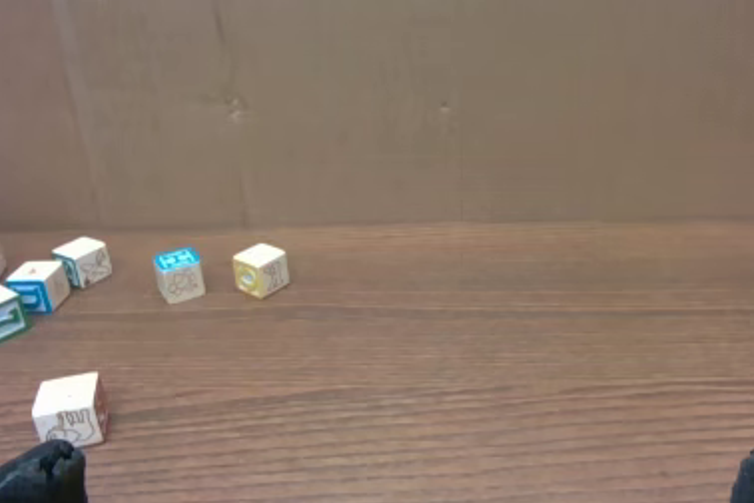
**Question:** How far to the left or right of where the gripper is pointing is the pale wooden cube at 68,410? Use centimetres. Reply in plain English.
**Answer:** The side offset from the fingertips to the pale wooden cube at 68,410 works out to 19.6 centimetres left.

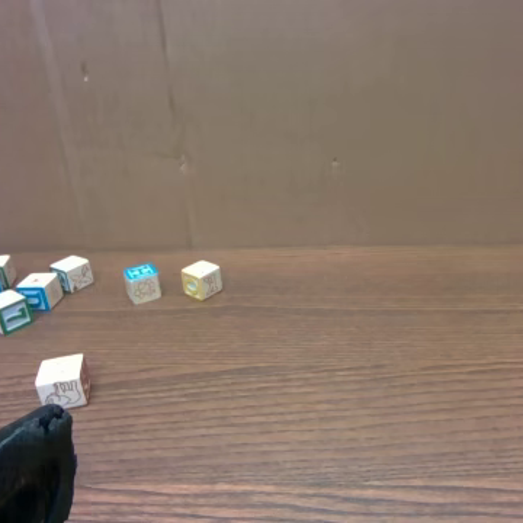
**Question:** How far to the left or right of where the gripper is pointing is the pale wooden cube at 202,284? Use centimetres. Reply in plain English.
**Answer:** The side offset from the fingertips to the pale wooden cube at 202,284 works out to 12.8 centimetres left.

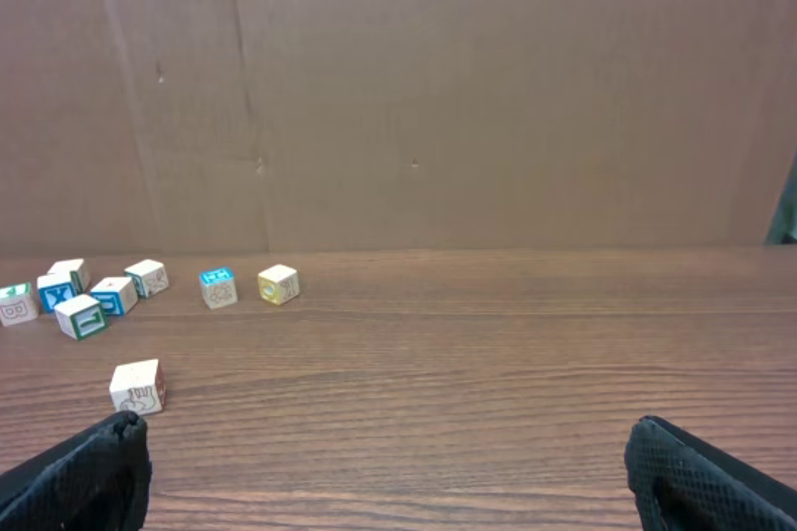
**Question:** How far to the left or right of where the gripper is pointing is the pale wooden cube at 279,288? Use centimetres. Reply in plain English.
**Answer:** The side offset from the fingertips to the pale wooden cube at 279,288 works out to 12.8 centimetres left.

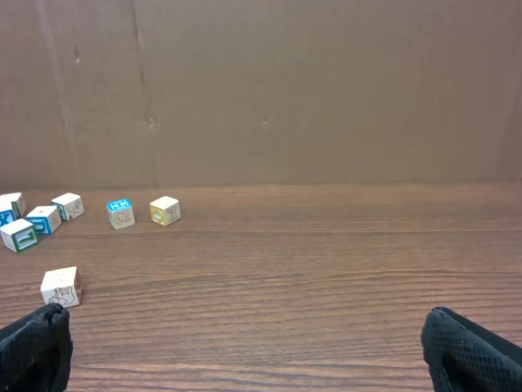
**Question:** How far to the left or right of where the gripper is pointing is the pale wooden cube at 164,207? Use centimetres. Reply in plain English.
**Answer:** The side offset from the fingertips to the pale wooden cube at 164,207 works out to 13.0 centimetres left.

